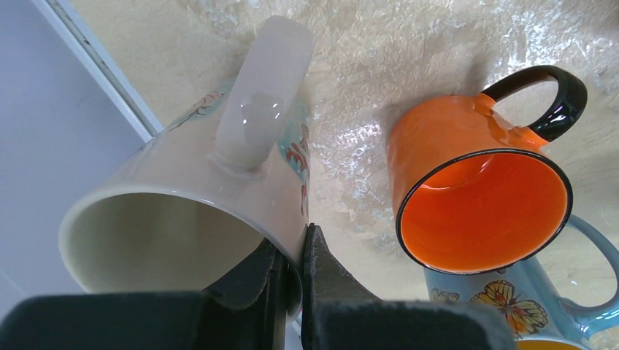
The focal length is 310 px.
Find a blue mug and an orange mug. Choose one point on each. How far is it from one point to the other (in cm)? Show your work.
Blue mug: at (553, 324), depth ~ 17.9 cm
Orange mug: at (482, 191), depth ~ 22.4 cm
Gap across the image ~ 7.7 cm
Depth gap = 22.4 - 17.9 = 4.5 cm
Straight-line distance = sqrt(gap across the image**2 + depth gap**2) = sqrt(7.7**2 + 4.5**2) = 8.9 cm
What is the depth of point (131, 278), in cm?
13.5
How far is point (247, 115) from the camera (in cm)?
8.9
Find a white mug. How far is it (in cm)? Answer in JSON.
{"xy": [205, 193], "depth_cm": 9.2}
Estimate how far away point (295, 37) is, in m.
0.099
